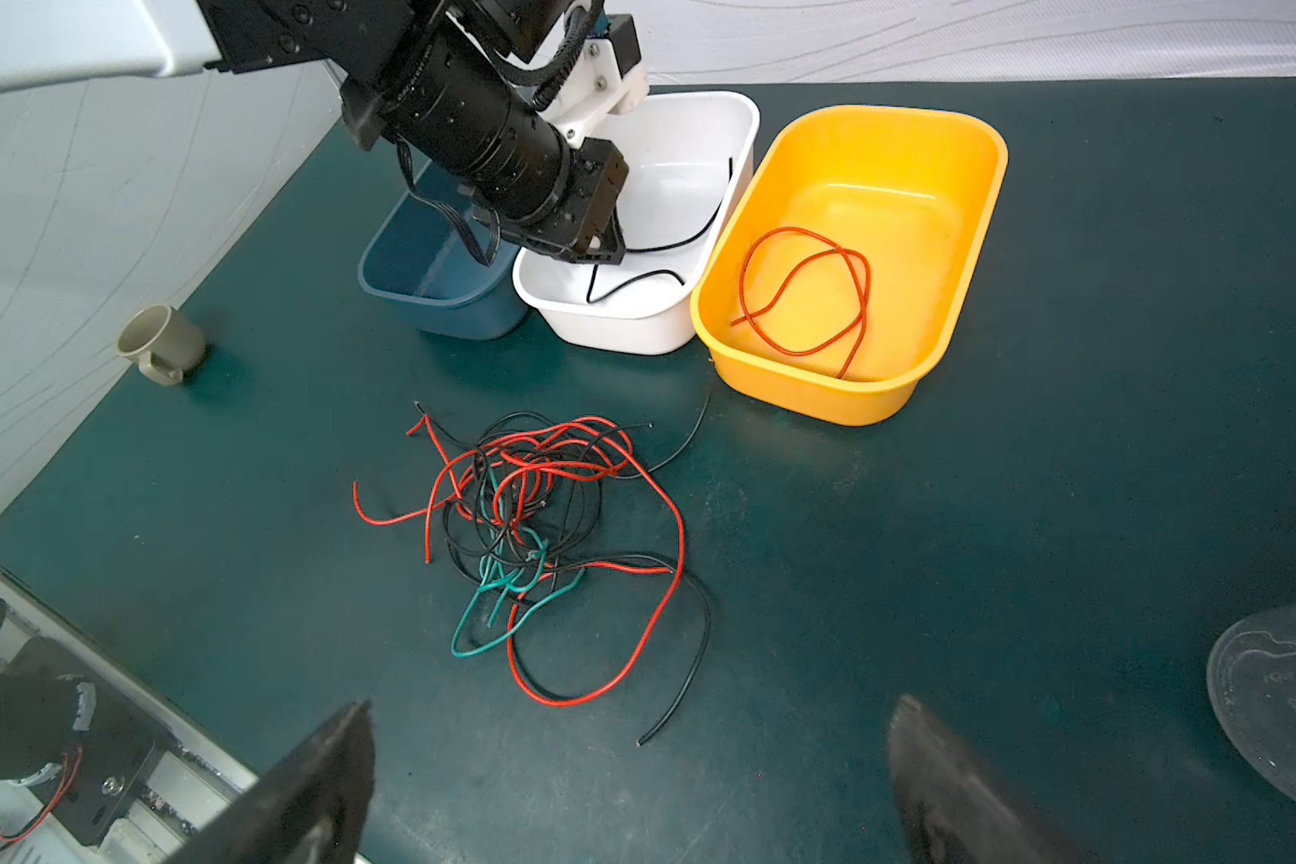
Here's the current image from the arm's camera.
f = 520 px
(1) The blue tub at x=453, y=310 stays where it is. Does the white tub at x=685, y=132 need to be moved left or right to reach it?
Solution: left
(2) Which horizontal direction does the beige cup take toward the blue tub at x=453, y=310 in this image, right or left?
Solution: right
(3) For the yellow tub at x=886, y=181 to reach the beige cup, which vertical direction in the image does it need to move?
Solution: down
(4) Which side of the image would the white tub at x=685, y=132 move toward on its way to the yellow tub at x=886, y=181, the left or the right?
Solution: right
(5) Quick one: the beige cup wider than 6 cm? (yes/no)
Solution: yes
